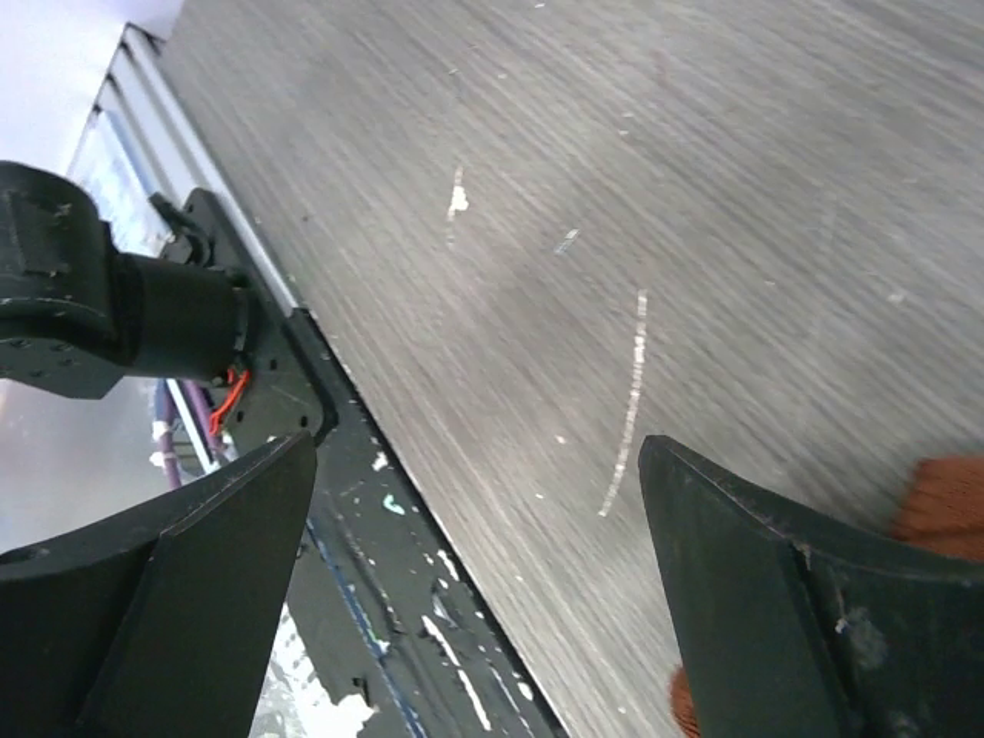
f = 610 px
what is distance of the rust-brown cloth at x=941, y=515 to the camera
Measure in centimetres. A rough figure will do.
Roughly 14 centimeters.

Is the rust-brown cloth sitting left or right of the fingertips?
Right.

